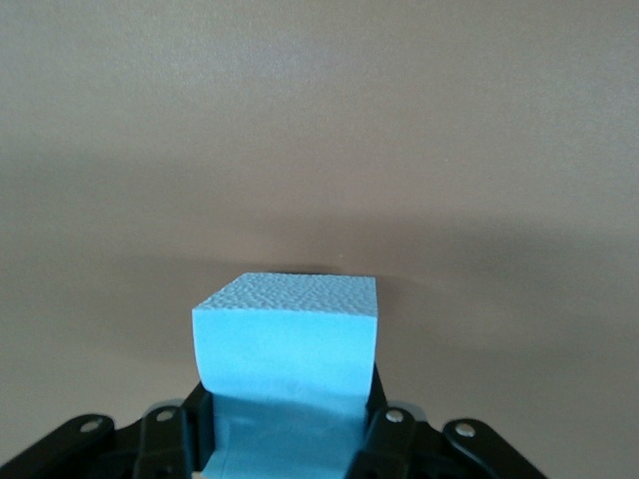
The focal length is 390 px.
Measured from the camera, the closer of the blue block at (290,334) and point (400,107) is the blue block at (290,334).
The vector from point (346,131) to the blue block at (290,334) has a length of 10.7 cm.
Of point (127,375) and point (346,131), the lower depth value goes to point (346,131).
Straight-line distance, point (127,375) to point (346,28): 22.5 cm.
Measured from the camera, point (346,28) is 17.5 cm away.
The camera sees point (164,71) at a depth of 18.6 cm.
